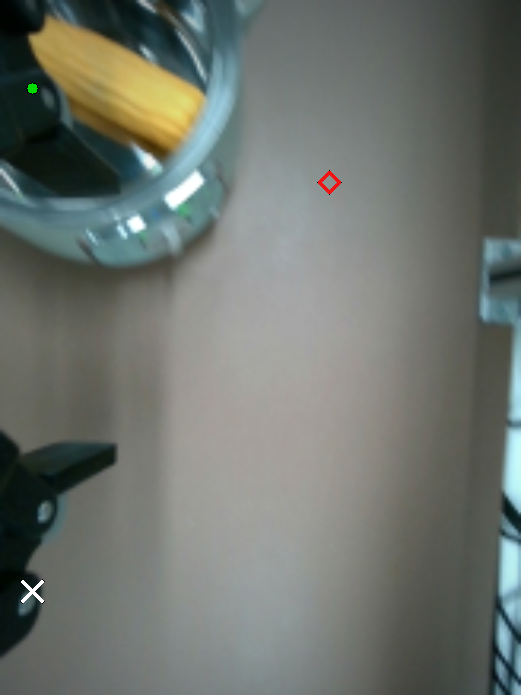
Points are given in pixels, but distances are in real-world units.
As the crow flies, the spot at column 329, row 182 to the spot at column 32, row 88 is 351 mm.
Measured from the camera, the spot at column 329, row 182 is 412 mm away.
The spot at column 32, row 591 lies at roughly 98 mm from the camera.
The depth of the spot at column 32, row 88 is 100 mm.
